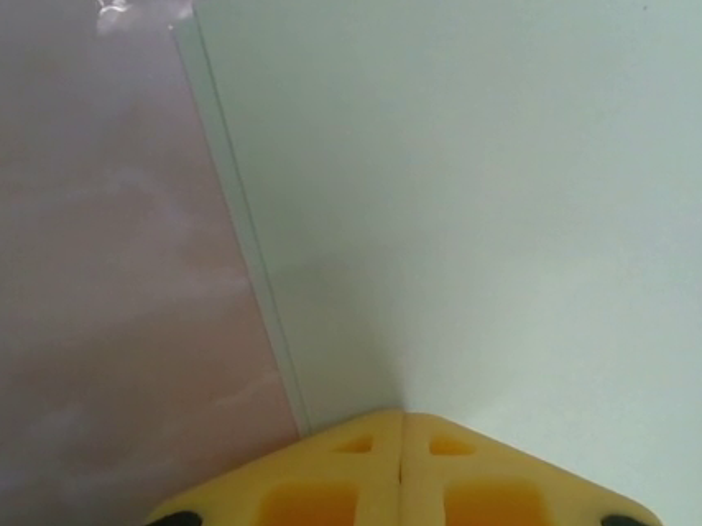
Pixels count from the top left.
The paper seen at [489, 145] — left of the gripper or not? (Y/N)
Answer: N
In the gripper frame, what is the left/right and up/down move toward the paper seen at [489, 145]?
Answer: right by 1.1cm, up by 4.2cm
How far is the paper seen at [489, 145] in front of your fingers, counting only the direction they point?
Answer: 1.1cm
